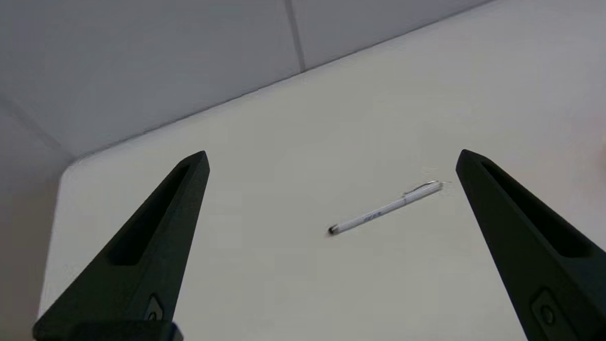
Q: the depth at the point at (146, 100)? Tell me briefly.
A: 51.0cm from the camera.
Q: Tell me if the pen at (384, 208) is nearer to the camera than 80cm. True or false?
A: true
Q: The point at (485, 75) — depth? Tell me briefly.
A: Somewhere near 47.2cm.
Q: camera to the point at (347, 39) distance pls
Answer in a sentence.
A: Its depth is about 54.8cm.
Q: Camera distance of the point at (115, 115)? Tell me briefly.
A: Close to 51.1cm.
